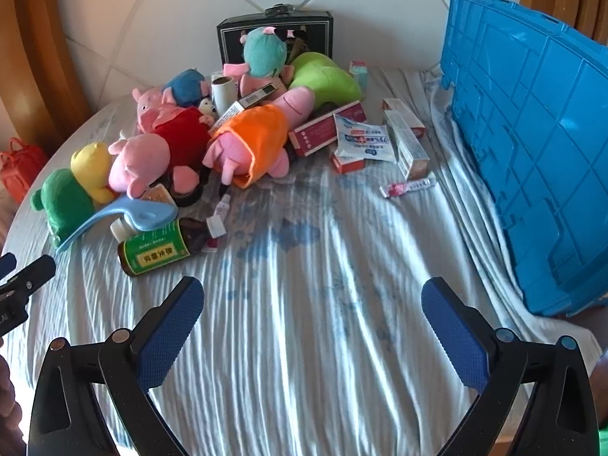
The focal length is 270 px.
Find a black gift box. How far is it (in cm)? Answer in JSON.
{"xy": [312, 27], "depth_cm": 56.5}
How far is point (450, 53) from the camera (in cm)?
47.6
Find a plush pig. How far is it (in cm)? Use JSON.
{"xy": [247, 149], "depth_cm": 35.8}
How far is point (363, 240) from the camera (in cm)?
36.1
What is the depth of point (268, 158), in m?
0.395
